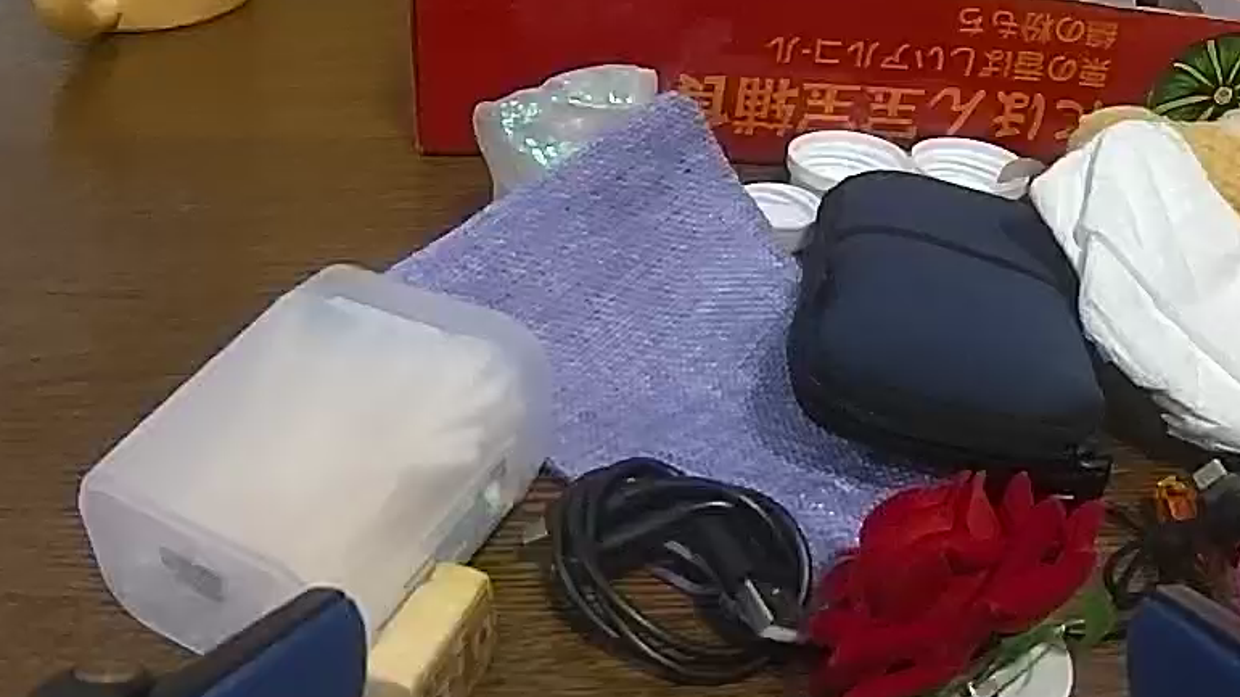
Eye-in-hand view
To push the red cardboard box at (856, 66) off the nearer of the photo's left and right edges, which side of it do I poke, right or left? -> left
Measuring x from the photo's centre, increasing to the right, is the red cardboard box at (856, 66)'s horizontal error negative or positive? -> positive
